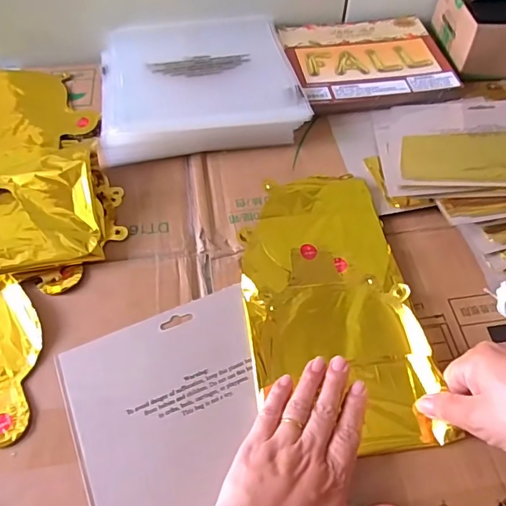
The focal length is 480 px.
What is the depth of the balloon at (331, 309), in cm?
41.4
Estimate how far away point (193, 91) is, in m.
0.546
